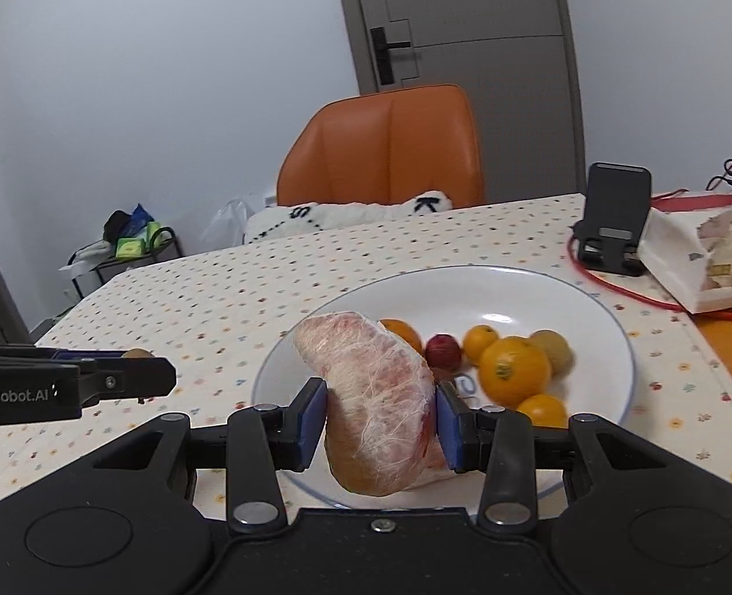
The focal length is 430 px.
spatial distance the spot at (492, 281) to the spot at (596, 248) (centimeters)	13.3
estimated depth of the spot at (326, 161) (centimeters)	89.7
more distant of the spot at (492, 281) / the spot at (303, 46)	spot at (303, 46)
